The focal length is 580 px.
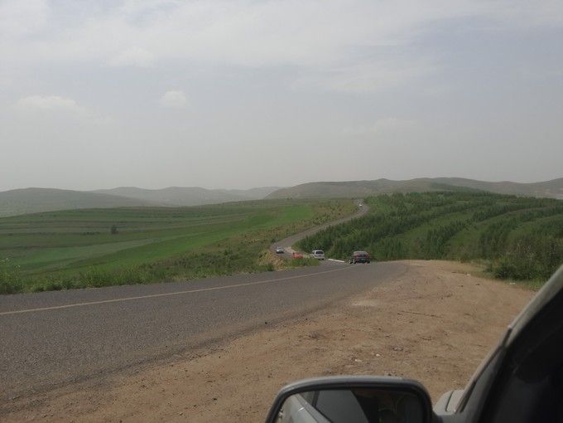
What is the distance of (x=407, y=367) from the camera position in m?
7.82

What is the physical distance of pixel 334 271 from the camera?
89.4 feet

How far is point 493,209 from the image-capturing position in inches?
3093

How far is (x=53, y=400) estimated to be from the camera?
20.6 feet

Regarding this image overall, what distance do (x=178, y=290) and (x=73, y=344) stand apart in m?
7.20

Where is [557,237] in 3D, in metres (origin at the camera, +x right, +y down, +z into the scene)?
(15.43, 1.46, 32.41)

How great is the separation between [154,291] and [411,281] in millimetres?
8493

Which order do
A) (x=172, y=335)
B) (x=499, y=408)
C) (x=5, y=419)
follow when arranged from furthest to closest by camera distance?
(x=172, y=335) > (x=5, y=419) > (x=499, y=408)

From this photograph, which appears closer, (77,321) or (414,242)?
(77,321)

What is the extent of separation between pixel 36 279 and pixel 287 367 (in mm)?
15591

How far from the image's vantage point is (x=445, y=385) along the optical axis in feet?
23.4

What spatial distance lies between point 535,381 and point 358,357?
6.46m

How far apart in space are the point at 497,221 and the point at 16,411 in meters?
63.4

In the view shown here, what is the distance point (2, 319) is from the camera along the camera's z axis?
35.4ft

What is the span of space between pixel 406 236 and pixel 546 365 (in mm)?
67365

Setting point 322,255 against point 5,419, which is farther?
point 322,255

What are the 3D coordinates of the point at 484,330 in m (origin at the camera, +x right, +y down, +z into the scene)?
(3.80, 2.22, 10.83)

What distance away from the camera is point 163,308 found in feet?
40.9

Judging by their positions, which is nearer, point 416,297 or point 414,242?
point 416,297

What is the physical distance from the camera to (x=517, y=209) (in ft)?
258

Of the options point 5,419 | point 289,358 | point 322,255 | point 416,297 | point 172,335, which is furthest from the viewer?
point 322,255

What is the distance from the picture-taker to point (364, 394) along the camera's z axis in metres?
2.27

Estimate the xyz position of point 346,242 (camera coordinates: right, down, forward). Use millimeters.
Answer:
(7798, 3725, 69562)
